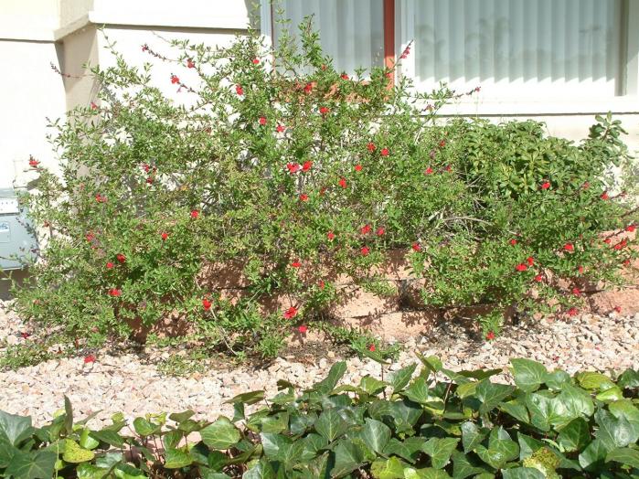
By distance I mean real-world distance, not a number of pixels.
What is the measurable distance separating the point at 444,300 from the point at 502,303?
318 millimetres

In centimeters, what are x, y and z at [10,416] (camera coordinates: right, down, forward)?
(-83, 48, 204)

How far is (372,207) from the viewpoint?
159 inches

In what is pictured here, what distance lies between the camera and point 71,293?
3.86 m

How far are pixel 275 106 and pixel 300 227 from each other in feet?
2.94

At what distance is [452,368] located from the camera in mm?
3795

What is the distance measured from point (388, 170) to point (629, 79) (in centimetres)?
322

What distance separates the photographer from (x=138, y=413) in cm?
327

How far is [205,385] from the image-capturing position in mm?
3596

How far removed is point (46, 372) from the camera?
3.76 m

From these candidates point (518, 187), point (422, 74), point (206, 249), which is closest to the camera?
point (206, 249)

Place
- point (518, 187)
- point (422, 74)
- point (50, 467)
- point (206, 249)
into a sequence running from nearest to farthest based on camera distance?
point (50, 467)
point (206, 249)
point (518, 187)
point (422, 74)

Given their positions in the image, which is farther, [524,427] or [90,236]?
[90,236]

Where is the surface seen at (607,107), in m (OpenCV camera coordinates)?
(2.22, -1.02, 5.82)

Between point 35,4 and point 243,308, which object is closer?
point 243,308

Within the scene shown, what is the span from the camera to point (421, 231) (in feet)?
13.8

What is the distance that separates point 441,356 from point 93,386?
5.80ft

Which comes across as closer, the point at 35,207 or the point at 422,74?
the point at 35,207

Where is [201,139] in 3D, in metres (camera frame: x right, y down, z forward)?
(-0.63, -0.54, 4.06)

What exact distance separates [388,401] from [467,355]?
76.5 inches

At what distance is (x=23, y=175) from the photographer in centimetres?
495

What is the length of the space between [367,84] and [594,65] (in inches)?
116

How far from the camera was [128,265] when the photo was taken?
3.76 m
